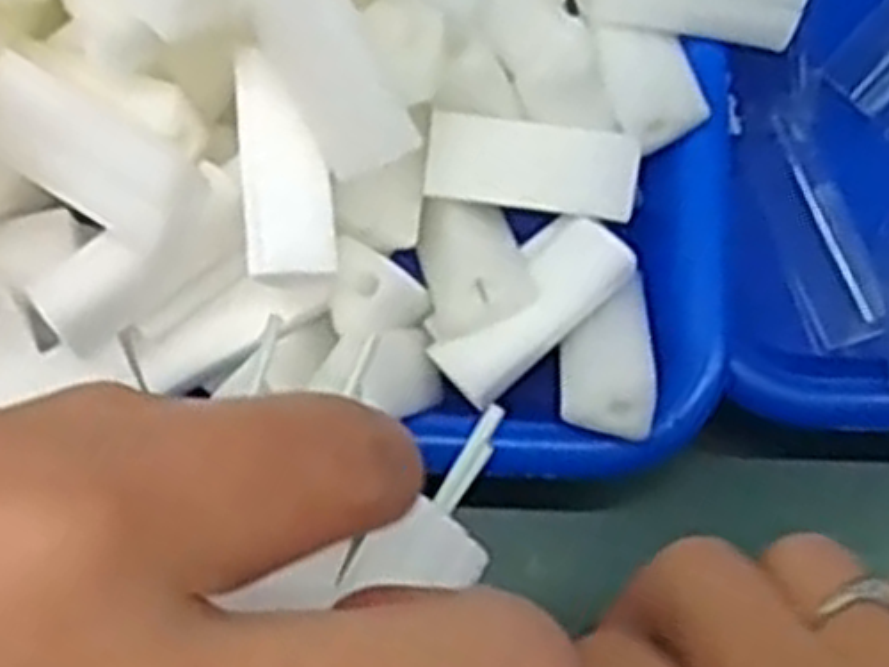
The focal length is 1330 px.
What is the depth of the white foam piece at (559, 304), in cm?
28.3
